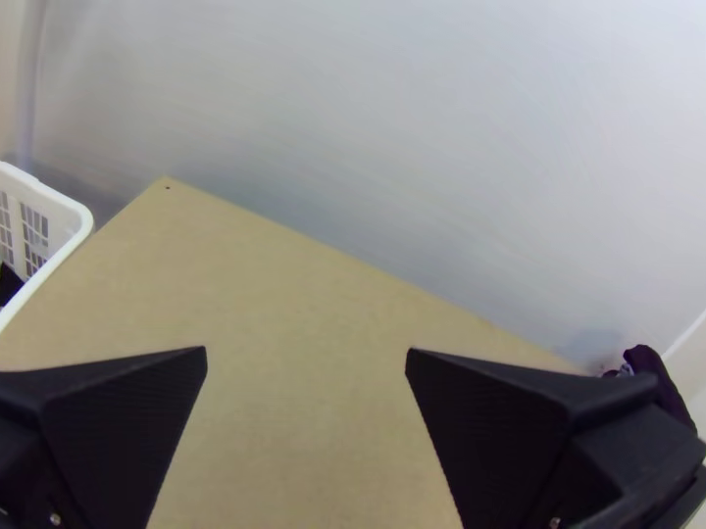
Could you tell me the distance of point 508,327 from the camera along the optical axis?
0.700 m

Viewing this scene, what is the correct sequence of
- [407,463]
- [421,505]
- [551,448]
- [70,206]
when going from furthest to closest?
[70,206], [407,463], [421,505], [551,448]

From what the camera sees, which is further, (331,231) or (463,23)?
(331,231)

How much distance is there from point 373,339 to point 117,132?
1.815 feet

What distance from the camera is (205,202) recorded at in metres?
0.457

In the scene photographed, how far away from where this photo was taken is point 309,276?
44.7 centimetres

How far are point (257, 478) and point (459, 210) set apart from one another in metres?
0.491

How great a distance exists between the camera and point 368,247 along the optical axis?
23.71 inches

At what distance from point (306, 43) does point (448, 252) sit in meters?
0.421

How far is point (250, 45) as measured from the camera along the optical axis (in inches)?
15.57

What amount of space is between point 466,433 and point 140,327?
30.6cm

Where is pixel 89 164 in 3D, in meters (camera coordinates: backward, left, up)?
(-0.494, 0.507, 0.205)

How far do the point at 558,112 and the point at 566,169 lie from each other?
0.104 meters

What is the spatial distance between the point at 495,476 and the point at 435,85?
48.8 cm

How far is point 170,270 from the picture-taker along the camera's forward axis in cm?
34.1

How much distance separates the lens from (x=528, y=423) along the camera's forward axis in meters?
0.054

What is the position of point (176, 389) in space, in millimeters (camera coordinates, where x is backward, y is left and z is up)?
(-77, 46, -34)

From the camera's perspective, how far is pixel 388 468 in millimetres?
291

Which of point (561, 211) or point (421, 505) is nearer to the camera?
point (421, 505)

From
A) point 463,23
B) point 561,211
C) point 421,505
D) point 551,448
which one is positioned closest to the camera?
point 551,448

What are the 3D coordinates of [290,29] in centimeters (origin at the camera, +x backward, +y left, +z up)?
(-38.4, 7.4, 32.9)

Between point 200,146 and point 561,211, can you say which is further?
point 561,211

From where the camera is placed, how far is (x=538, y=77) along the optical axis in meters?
0.402
